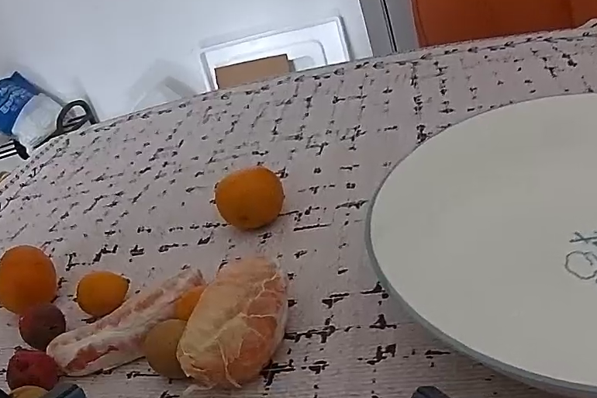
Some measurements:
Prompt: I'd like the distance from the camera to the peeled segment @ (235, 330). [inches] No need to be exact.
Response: 9 inches.

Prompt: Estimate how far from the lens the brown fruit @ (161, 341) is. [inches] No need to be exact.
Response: 9 inches.

